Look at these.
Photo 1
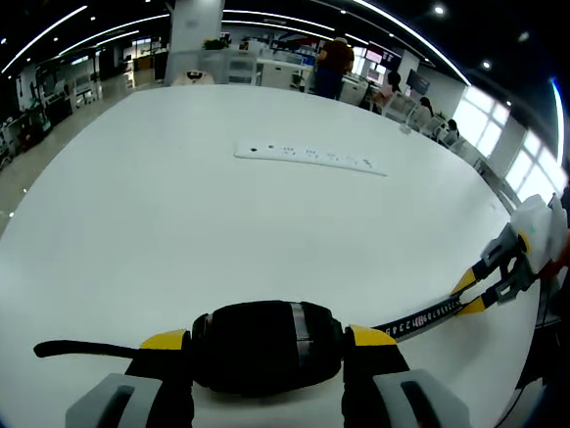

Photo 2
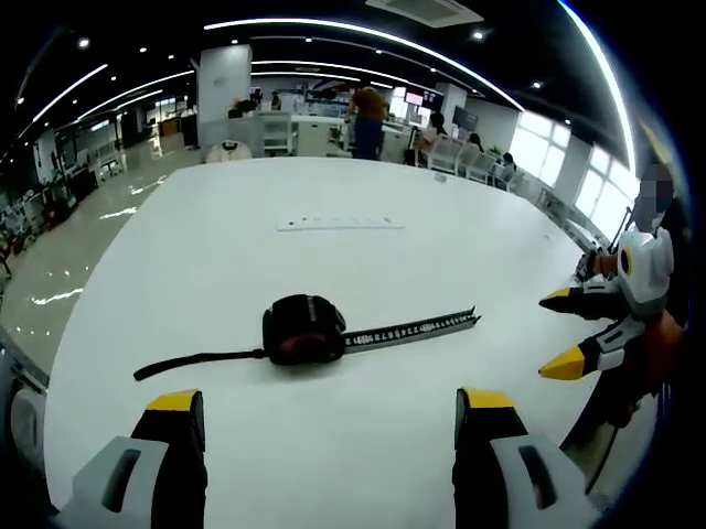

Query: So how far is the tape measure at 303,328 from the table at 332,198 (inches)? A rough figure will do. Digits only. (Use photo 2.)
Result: 18
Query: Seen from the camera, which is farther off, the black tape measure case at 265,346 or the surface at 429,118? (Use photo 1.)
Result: surface at 429,118
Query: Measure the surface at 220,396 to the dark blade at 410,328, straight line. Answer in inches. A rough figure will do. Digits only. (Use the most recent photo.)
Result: 10
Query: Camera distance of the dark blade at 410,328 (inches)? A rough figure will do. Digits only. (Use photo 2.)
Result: 12
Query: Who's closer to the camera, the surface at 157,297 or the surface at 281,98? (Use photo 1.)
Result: surface at 157,297
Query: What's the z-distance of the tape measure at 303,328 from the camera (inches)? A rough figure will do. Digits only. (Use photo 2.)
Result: 8
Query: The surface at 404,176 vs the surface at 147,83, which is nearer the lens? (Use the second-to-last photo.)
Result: surface at 404,176
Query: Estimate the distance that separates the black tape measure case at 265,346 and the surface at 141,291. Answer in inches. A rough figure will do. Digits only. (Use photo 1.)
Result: 5
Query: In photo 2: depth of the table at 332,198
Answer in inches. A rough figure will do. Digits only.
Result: 24
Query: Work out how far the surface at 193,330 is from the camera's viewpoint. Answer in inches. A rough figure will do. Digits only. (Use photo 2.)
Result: 11
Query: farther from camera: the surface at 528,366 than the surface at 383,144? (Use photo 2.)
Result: no
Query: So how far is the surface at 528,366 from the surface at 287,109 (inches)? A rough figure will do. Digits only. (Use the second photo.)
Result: 228
